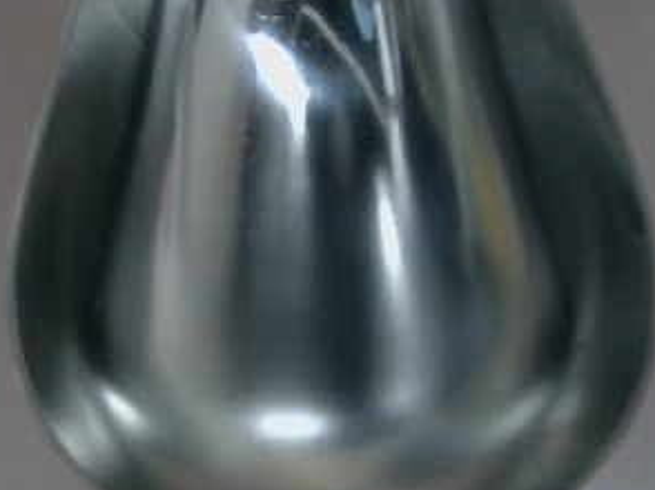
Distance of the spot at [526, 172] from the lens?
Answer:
13 cm
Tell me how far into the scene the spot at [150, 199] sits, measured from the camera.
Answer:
13 cm
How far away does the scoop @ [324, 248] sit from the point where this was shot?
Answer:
13 cm
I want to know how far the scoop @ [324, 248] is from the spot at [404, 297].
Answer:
1 cm
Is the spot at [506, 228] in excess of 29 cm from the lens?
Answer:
Nope
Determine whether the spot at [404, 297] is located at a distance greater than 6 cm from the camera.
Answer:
Yep
